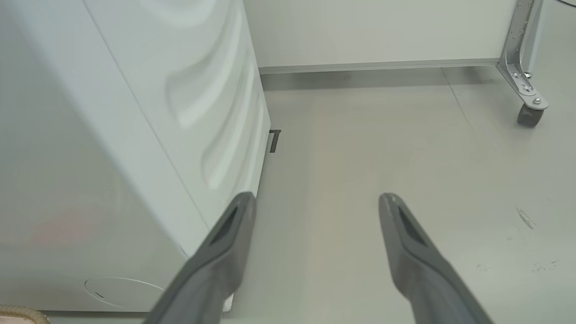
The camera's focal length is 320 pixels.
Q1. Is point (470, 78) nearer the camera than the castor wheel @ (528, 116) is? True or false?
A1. false

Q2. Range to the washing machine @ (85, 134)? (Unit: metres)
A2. Roughly 0.221 metres.

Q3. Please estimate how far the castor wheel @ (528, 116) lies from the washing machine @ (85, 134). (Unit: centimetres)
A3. Around 77.1 centimetres, point to point.

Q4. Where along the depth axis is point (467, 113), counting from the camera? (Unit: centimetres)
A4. About 72.3 centimetres from the camera.

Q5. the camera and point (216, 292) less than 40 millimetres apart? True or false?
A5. false

